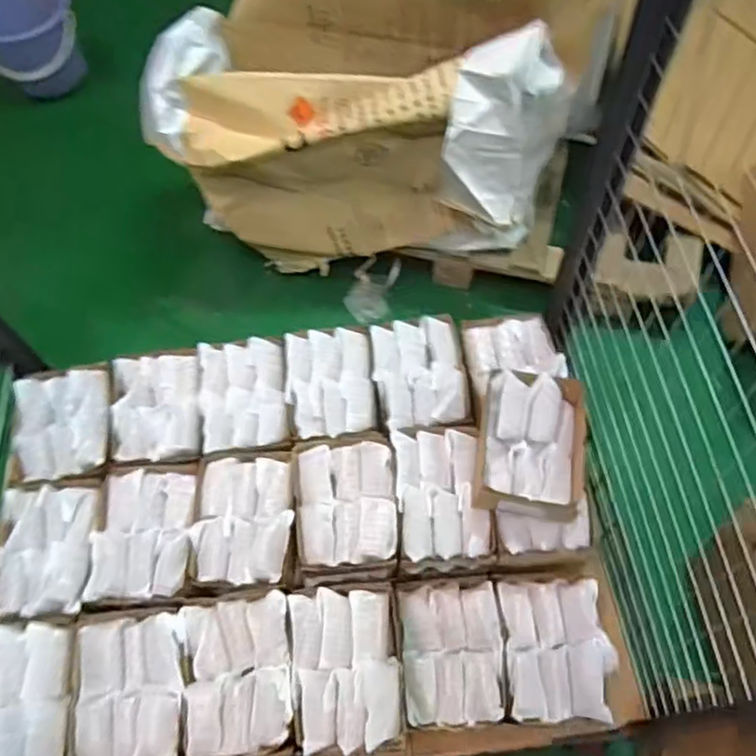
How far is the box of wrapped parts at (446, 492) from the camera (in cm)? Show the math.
Opposite edges: (437, 431), (449, 573)
True size ≈ 22.8 cm
Size in pixels = √((449 − 437)² + (573 − 431)²) = 143 px
Focal length ≈ 660 px
Distance = focal length × true size / size in pixels = 660 × 22.8 / 143 = 105.2 cm
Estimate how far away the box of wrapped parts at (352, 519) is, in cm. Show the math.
Opposite edges: (349, 438), (349, 581)
True size ≈ 23.0 cm
Size in pixels = 581 − 438 = 143 px
Distance = focal length × true size / size in pixels = 660 × 23.0 / 143 = 106.2 cm
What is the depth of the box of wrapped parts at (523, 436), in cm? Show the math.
Opposite edges: (531, 372), (531, 515)
True size ≈ 22.0 cm
Size in pixels = 515 − 372 = 143 px
Distance = focal length × true size / size in pixels = 660 × 22.0 / 143 = 101.5 cm
